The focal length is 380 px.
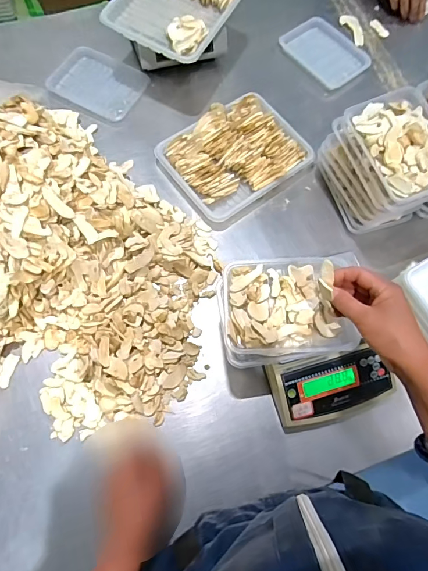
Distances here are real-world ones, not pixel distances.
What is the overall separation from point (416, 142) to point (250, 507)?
0.58 m

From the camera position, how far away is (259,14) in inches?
37.47

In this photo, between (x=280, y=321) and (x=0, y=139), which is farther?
(x=0, y=139)

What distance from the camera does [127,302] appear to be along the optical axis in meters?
0.65

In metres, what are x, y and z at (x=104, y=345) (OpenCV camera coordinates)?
(-0.171, 0.094, 0.601)

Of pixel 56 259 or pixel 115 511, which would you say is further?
pixel 56 259

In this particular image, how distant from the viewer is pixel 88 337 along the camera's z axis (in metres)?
0.63

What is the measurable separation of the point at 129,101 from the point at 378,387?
0.72 metres

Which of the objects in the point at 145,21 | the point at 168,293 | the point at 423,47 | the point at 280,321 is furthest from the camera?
the point at 423,47

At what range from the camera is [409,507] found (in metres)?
0.57

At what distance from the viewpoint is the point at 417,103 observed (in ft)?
2.04

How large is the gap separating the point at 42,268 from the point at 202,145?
379mm

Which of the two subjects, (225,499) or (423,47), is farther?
(423,47)

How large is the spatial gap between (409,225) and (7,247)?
706 millimetres

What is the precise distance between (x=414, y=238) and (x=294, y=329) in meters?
0.39

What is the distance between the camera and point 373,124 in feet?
1.99

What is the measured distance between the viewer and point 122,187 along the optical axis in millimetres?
688

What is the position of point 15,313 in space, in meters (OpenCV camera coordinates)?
(-0.304, 0.042, 0.590)

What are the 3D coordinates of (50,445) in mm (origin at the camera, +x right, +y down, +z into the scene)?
(-247, 241, 581)

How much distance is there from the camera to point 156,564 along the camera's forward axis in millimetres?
467

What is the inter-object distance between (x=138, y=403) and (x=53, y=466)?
150 millimetres

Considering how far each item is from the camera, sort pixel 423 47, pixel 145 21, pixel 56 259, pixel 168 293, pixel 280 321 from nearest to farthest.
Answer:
1. pixel 280 321
2. pixel 56 259
3. pixel 168 293
4. pixel 145 21
5. pixel 423 47

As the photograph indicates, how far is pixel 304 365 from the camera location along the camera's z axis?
0.58 metres
